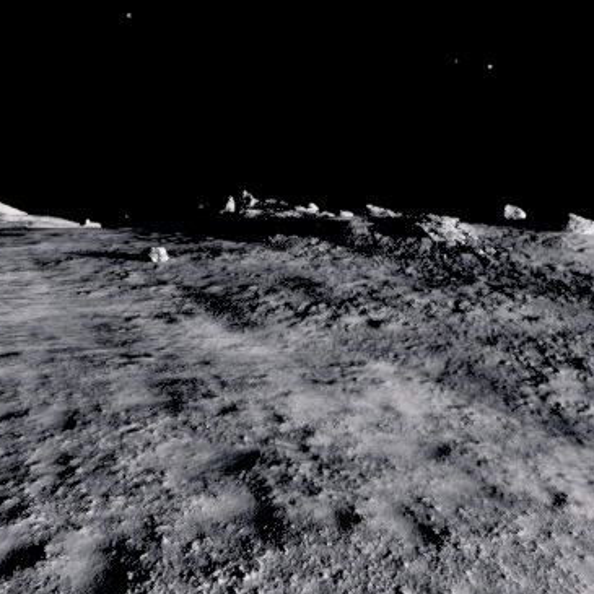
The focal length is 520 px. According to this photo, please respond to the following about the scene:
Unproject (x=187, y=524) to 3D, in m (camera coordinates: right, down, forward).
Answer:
(-1.35, 2.80, 6.09)

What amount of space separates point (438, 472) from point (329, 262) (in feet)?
103

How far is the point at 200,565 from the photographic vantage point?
5.39 m

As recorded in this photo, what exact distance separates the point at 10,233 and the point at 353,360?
1819 inches

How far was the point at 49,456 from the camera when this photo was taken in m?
7.10

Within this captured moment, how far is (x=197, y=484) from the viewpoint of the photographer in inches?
281

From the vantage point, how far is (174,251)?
136 ft

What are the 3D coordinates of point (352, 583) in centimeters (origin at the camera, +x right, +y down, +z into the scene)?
(57, 313, 567)

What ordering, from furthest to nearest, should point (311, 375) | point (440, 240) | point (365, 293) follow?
point (440, 240)
point (365, 293)
point (311, 375)

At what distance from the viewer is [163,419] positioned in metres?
9.29

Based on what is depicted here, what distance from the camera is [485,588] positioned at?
241 inches

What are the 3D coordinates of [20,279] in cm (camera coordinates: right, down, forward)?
(-1436, -92, 2507)

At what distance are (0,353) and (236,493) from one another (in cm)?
800

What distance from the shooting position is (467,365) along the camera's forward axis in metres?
18.0

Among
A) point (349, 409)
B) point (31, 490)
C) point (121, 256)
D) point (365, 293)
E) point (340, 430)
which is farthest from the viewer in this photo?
point (121, 256)

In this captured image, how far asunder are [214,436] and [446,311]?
19.0 metres

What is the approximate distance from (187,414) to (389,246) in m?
39.7

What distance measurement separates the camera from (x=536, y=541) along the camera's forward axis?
7.43 meters

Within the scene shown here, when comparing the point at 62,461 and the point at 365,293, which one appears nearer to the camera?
the point at 62,461

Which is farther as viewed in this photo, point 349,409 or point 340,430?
point 349,409

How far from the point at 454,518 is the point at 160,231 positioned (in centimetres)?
5867

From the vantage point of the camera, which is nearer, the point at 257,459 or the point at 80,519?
the point at 80,519

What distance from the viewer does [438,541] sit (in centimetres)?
692
